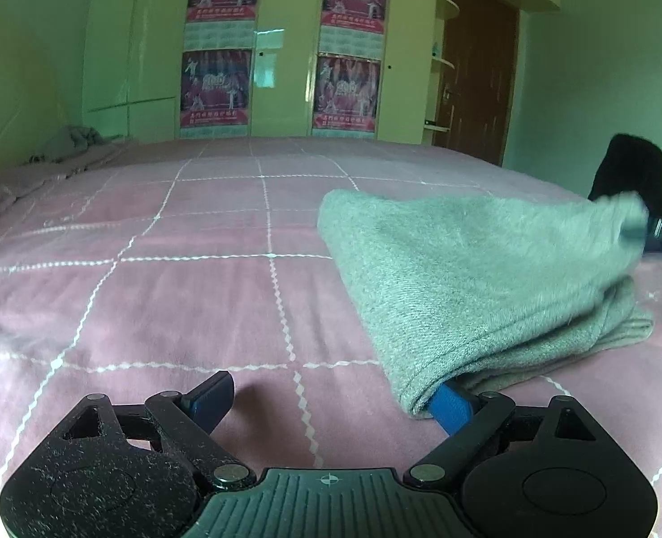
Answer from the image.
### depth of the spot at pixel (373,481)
6cm.

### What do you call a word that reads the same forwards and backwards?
A palindrome

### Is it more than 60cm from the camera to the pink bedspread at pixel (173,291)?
No.

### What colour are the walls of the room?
The walls are a pale green.

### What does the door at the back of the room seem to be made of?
Brown wood

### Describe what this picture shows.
A black two-fingered gripper is over a pink quilted bed beside a folded green cloth, with cupboards, posters and a door in the background.

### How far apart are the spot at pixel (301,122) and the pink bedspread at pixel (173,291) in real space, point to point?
210cm.

